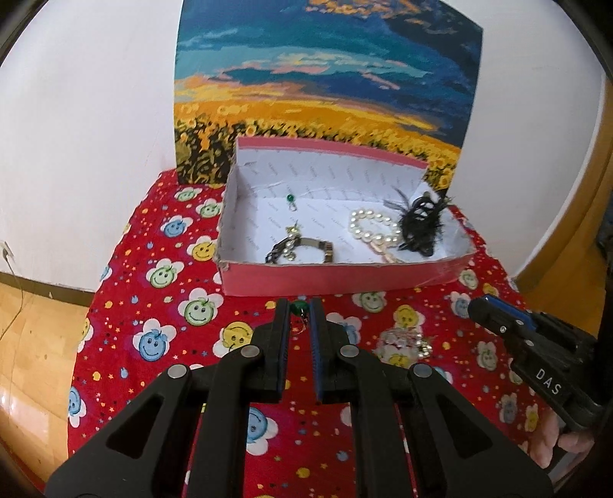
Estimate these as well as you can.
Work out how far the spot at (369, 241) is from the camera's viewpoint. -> ~28.1 cm.
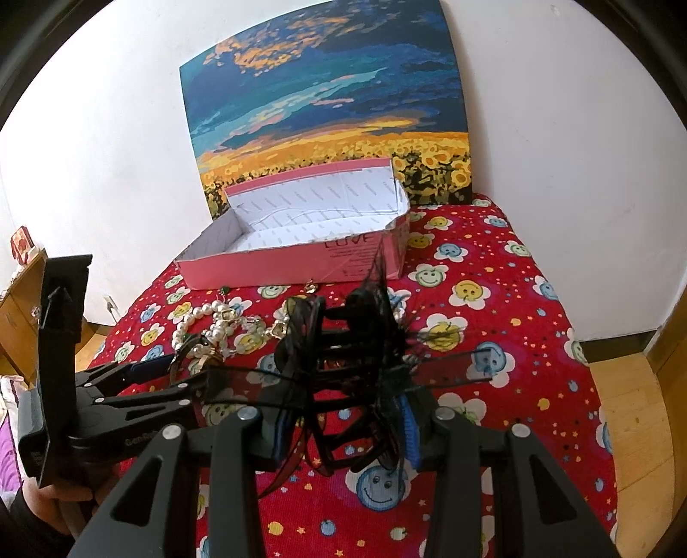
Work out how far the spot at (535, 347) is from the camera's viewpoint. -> ~15.9 cm.
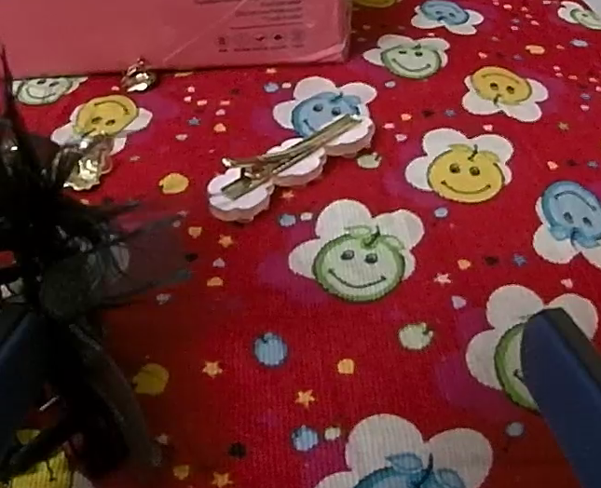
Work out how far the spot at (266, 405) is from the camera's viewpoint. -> ~13.4 cm.
